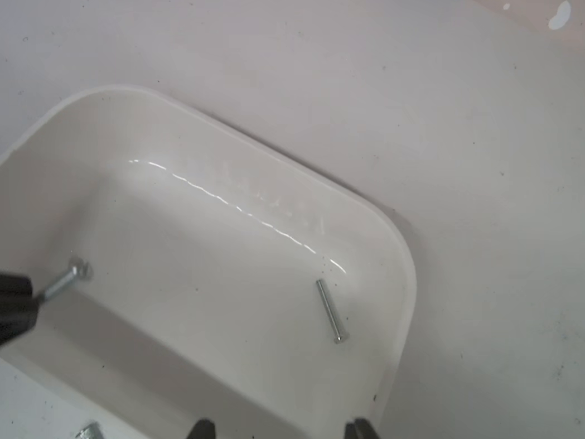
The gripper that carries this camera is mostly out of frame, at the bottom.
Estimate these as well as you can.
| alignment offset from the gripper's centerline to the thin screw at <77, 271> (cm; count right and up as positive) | -13.8, -5.5 |
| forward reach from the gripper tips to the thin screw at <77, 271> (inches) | 6.1 |
